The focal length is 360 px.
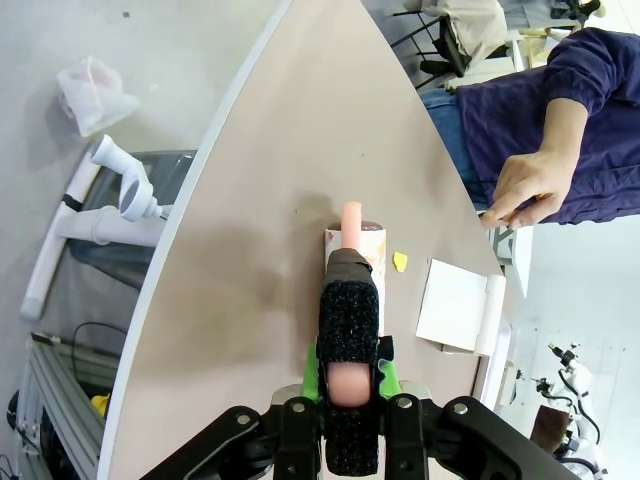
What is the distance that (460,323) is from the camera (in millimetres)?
429

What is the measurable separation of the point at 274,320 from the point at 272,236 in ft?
0.186

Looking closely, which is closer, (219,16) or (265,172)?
(265,172)

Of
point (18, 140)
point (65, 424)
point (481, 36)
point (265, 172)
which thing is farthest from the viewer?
point (481, 36)

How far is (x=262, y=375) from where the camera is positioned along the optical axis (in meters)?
0.233

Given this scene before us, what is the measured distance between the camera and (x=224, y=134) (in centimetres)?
20.0

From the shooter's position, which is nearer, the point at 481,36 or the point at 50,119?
the point at 50,119

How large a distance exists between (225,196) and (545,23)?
3.963 metres

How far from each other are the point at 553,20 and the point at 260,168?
3970 millimetres

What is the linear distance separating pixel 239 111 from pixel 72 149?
2.764ft

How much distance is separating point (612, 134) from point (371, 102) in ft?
1.920

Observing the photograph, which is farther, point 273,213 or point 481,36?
point 481,36

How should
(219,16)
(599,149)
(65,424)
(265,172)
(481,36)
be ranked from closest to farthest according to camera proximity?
1. (265,172)
2. (65,424)
3. (599,149)
4. (219,16)
5. (481,36)

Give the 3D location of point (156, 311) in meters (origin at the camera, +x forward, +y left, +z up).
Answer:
(0.174, 0.085, -0.034)

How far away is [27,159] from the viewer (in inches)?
26.66

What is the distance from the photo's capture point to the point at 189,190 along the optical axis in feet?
0.615

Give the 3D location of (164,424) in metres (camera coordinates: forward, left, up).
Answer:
(0.176, 0.088, -0.102)

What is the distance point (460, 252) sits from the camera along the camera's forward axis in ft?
1.715

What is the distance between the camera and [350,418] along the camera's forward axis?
106 mm

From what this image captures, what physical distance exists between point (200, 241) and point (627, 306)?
388.5 cm

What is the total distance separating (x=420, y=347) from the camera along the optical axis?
0.433m

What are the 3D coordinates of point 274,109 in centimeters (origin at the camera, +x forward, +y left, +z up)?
(22.8, 3.0, 9.0)

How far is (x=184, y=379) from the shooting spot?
0.615ft
